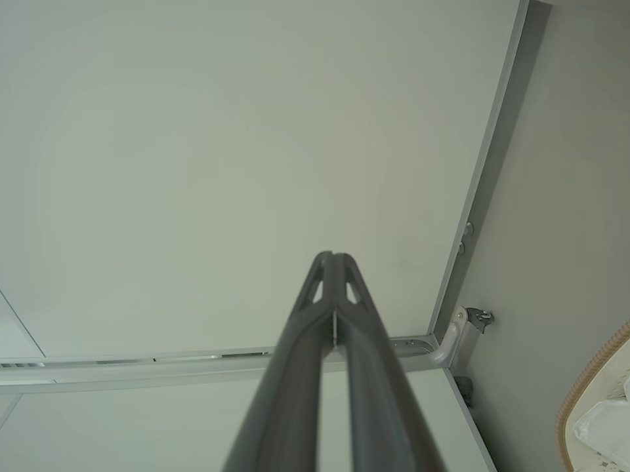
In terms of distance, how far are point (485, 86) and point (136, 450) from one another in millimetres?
1140

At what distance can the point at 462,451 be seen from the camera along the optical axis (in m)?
0.732

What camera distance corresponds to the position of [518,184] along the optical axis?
28.63 inches

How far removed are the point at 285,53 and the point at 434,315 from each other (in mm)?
838

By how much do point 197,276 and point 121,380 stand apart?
40.3cm

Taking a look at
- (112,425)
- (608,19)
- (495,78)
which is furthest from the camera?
(112,425)

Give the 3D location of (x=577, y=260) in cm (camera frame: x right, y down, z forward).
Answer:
(47.7, 4.4, 56.1)

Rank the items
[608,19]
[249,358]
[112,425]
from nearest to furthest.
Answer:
[608,19], [112,425], [249,358]

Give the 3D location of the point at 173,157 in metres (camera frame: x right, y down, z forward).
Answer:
(-0.295, -0.165, 0.687)

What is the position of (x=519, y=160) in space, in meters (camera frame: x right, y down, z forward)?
(0.463, -0.173, 0.724)

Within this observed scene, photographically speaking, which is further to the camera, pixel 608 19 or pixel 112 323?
pixel 112 323

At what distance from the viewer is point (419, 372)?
935mm

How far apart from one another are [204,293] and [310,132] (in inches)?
19.92

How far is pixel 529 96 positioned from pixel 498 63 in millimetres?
114

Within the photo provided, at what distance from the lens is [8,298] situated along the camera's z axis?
2.661ft

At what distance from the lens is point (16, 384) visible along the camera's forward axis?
2.809ft

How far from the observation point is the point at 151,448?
73.6 centimetres

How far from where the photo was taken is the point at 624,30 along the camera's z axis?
474 millimetres

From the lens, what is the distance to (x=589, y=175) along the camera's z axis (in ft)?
1.769

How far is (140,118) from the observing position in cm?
64.5

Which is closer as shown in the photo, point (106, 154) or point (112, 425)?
point (106, 154)

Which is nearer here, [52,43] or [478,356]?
[52,43]

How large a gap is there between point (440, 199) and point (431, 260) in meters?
0.187
